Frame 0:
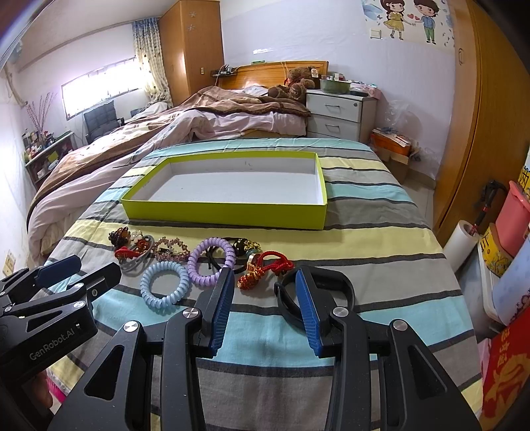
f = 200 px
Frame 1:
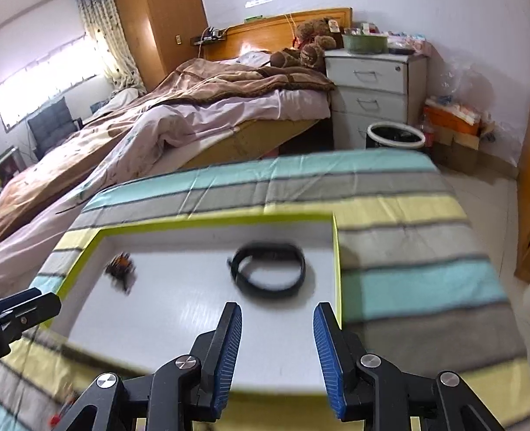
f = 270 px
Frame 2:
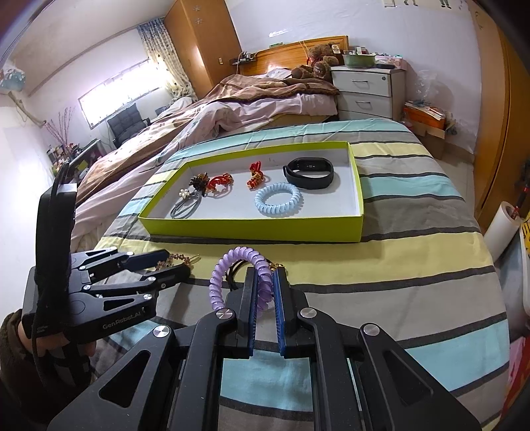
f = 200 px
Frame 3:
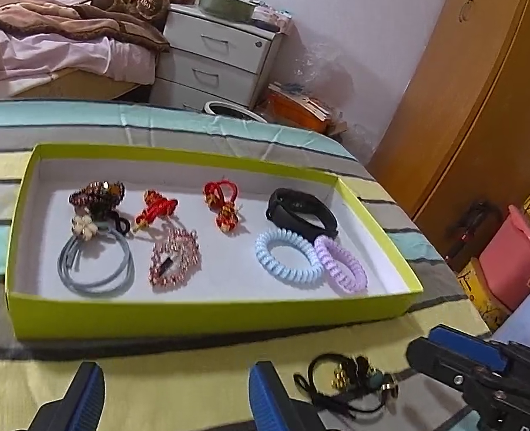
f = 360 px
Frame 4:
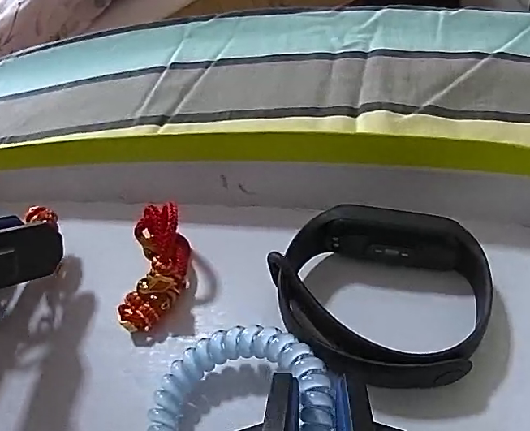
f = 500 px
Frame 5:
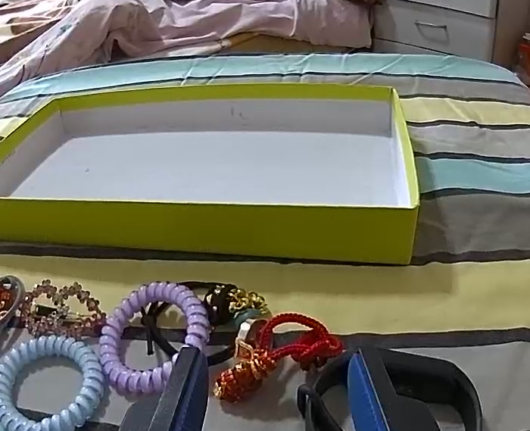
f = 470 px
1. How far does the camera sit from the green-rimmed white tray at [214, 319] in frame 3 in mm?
178 millimeters.
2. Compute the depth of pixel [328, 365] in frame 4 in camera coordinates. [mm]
131 millimeters.
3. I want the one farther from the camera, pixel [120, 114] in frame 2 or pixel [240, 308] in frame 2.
Pixel [120, 114] in frame 2.
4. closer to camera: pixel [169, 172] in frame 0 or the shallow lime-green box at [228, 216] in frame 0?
The shallow lime-green box at [228, 216] in frame 0.
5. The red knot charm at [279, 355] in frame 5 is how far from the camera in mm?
163 millimeters.
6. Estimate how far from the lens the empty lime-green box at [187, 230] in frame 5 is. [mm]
225 millimeters.
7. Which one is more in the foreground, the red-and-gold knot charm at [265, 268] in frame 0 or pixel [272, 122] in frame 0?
The red-and-gold knot charm at [265, 268] in frame 0.
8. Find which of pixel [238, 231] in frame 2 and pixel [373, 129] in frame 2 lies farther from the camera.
Pixel [373, 129] in frame 2.
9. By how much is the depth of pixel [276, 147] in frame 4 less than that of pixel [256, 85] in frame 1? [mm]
901 millimeters.
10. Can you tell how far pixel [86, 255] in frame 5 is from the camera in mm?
241 millimeters.
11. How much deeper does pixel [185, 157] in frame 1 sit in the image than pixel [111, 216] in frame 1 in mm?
457 millimeters.
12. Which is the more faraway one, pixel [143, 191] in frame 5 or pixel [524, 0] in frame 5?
Pixel [524, 0] in frame 5.
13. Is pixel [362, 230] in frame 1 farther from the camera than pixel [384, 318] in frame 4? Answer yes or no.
Yes.
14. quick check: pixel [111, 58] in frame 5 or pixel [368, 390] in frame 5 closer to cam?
Pixel [368, 390] in frame 5.
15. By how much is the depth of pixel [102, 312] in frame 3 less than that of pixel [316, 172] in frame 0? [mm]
163 millimeters.
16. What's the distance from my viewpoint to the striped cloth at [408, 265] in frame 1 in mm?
203 millimeters.
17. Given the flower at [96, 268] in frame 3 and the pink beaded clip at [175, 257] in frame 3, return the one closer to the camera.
The flower.
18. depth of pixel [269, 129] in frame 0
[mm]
1072 millimeters.
